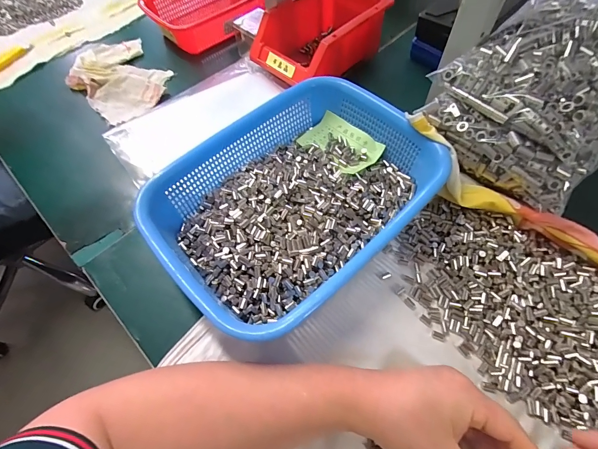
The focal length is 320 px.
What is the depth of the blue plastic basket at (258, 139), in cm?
34.3
